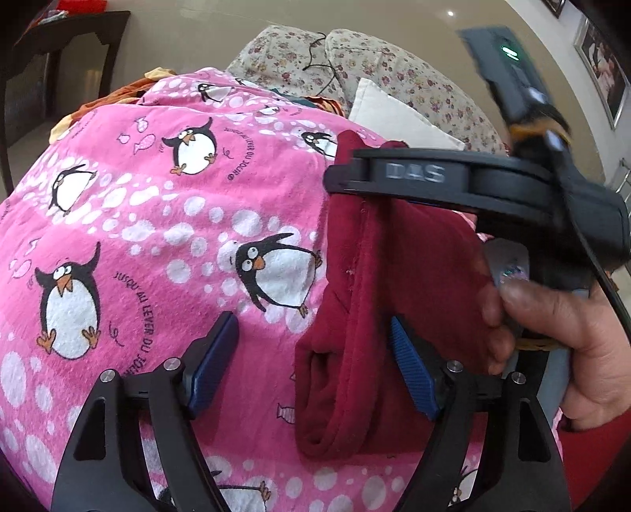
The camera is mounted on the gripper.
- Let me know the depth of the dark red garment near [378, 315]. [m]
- About 0.107 meters.
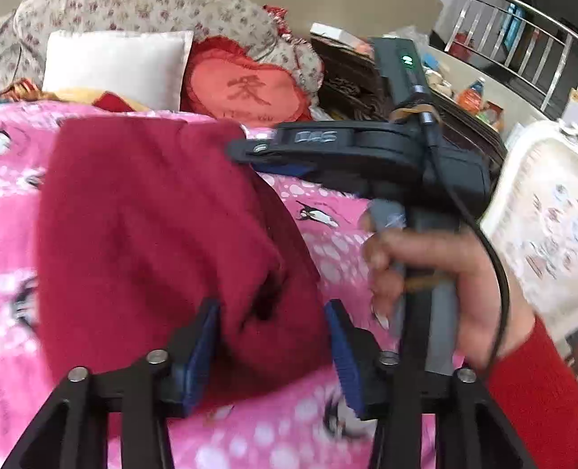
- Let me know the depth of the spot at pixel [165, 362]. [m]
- About 0.069 meters.
